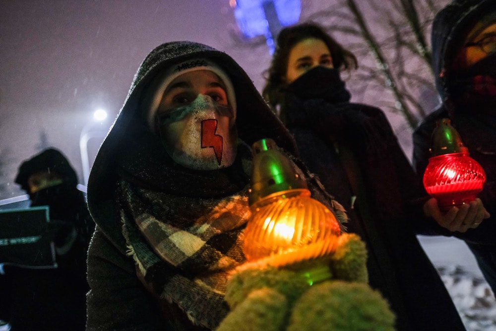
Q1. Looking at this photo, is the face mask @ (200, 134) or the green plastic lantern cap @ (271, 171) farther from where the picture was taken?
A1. The face mask

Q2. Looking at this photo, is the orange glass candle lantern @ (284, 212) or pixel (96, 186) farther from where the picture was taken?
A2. Pixel (96, 186)

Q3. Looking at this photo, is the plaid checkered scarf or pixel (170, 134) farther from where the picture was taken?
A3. Pixel (170, 134)

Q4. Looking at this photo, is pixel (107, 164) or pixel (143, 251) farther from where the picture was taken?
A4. Pixel (107, 164)

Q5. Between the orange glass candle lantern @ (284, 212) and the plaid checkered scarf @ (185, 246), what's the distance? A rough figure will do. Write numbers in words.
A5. Thirty centimetres

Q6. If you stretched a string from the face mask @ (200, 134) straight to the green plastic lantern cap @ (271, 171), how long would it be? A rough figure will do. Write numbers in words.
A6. Thirty-two centimetres

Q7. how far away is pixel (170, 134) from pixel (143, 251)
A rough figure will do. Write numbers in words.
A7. Twenty-six centimetres

